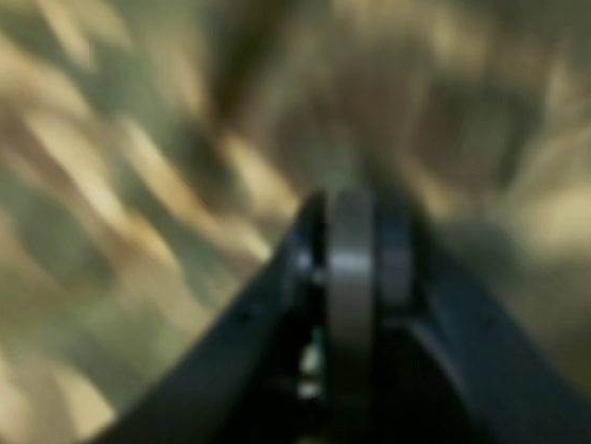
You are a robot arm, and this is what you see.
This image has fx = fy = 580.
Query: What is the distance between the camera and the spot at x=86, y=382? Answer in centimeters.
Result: Maybe 15.2 cm.
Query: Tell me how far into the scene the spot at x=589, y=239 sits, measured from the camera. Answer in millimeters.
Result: 132 mm or so.
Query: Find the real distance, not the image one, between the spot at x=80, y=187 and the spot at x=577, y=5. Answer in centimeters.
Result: Best guess: 13.9 cm.
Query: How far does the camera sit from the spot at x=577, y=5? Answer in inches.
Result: I'd estimate 5.8 in.
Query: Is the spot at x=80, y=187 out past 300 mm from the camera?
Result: No.
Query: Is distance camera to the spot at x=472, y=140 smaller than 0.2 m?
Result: Yes.
